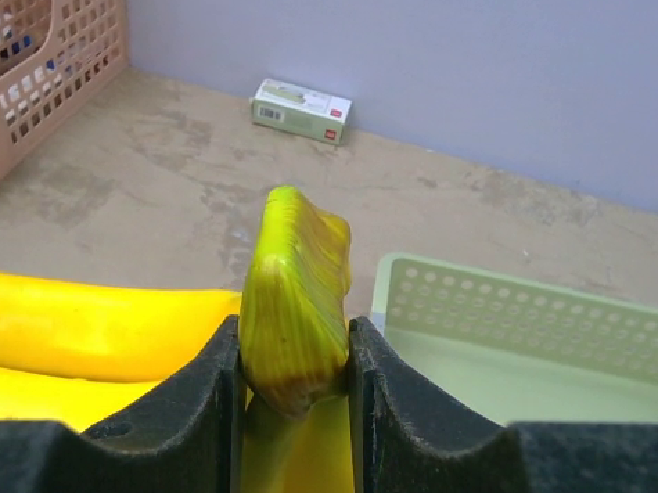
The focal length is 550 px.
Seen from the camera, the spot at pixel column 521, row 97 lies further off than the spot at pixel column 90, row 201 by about 105 millimetres.
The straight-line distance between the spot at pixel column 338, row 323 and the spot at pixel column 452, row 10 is 557 millimetres.
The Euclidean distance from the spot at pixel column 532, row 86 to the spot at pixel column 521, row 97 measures 16 millimetres.
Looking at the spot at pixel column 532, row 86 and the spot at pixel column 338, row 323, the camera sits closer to the spot at pixel column 338, row 323.
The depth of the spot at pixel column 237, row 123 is 662 millimetres.
